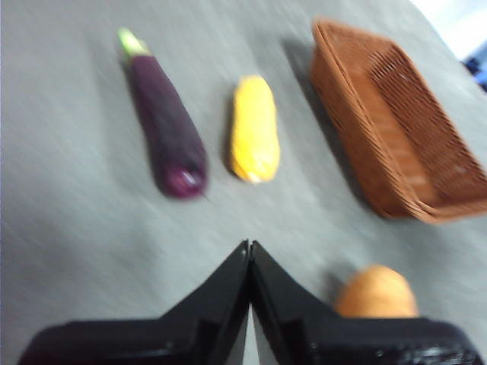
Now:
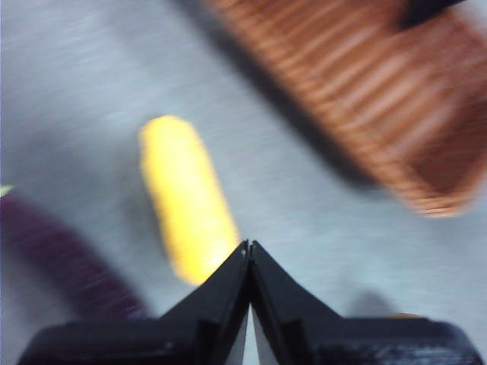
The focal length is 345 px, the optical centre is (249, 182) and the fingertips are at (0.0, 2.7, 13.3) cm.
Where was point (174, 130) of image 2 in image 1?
[260, 85]
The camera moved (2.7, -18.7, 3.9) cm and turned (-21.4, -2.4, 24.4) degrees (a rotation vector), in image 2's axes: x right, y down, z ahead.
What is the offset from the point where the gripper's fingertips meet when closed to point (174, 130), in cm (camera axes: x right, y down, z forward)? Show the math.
In image 1: (260, 85)
Lens distortion: small
Without the rotation = (260, 85) rotated by (21.4, 2.4, -24.4) degrees = (197, -72)
Shift in y = -72 - 130 = -202 px
Pixels from centre = -72 - 182 = -254 px
Depth = (focal length · move down - pixels from centre · move ahead) / shift = (345 · (-18.7) - (-254) · 3.9) / (-202) = (-6451.5 - (-990.6)) / (-202) = -5460.9 / (-202) = 27.0 cm
Right of the camera = (x - centre x) · depth / focal length = (174 - 249) · 27.0 / 345 = -5.9 cm
Down from the camera = (y - centre y) · depth / focal length = (130 - 182) · 27.0 / 345 = -4.1 cm
Offset = (right, down, depth) - fingertips = (-5.9, -4.1, 27.0) - (0.0, 2.7, 13.3) = (-5.9, -6.8, 13.7) cm
Between the fingers? no
